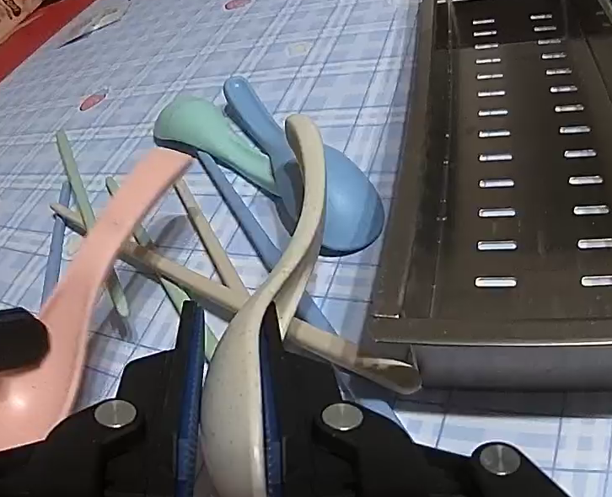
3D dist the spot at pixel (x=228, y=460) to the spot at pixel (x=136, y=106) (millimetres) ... 303
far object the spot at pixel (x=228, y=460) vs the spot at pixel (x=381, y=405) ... spot at pixel (x=381, y=405)
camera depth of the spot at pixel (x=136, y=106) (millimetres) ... 342
